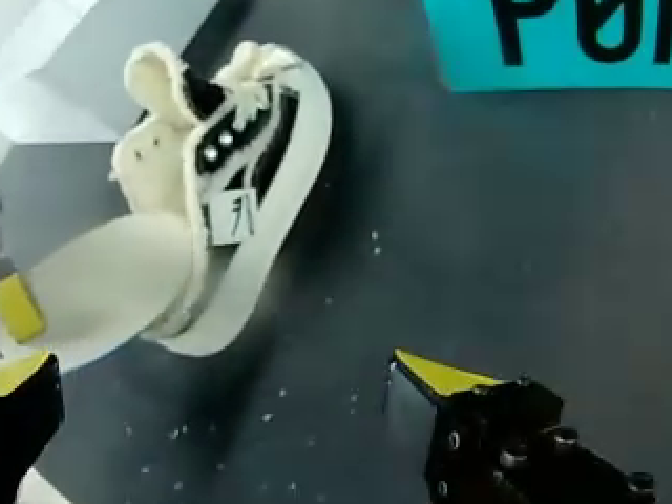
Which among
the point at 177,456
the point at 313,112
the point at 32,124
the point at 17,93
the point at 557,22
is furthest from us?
the point at 32,124

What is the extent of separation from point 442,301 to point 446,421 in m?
0.182

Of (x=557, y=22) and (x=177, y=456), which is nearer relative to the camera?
(x=557, y=22)

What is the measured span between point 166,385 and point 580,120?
0.350 m

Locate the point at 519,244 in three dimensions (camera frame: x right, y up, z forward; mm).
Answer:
(113, 2, 255)

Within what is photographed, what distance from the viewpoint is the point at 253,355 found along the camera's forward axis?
287mm

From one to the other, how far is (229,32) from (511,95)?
366 mm

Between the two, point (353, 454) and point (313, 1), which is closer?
point (353, 454)

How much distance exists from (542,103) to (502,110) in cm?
3.2

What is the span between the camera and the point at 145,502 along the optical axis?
10.09 inches

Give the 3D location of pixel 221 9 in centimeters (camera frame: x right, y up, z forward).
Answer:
(-14.7, 33.9, 53.8)

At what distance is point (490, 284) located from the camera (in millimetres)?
252

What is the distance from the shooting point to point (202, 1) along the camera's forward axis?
0.534 metres

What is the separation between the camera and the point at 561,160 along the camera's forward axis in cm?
26.5

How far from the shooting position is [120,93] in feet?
1.489

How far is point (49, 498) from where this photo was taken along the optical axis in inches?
43.47

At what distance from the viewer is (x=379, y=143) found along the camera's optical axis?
0.329 metres

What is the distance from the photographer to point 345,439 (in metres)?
0.241

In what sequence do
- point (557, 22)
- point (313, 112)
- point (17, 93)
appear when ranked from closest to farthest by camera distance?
point (557, 22) → point (313, 112) → point (17, 93)

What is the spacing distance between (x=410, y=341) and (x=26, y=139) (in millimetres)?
690

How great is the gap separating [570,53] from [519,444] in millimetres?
278

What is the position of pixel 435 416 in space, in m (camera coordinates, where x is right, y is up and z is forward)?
(0.022, -0.034, 0.087)

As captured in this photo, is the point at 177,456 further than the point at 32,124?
No
